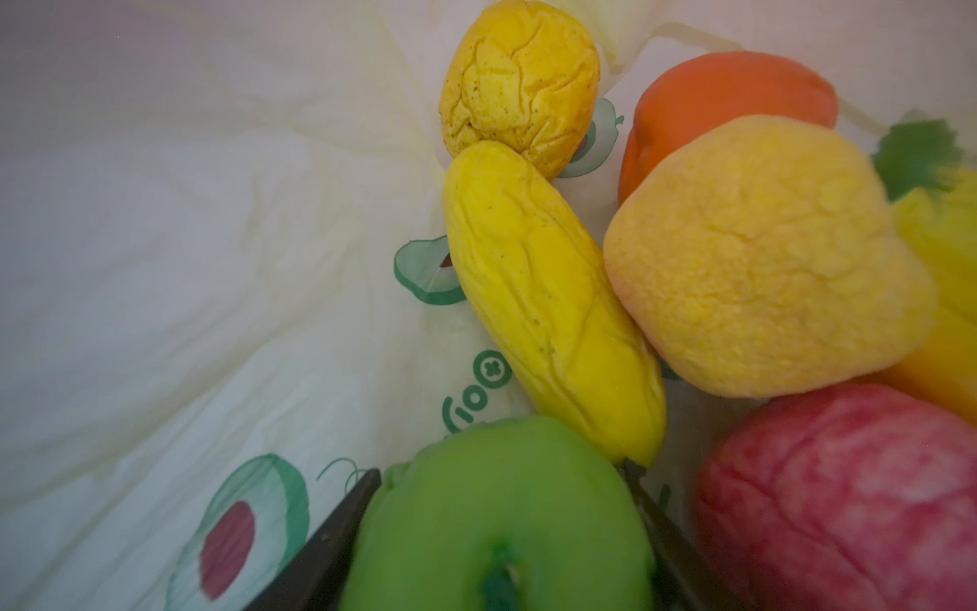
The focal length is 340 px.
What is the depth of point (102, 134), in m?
0.23
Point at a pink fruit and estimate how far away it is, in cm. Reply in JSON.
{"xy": [836, 501], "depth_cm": 6.7}
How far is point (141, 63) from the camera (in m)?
0.27
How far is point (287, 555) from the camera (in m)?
0.07
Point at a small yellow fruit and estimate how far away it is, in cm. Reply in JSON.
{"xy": [524, 73], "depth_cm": 12.8}
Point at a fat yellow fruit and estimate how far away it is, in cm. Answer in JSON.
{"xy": [527, 261], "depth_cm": 10.7}
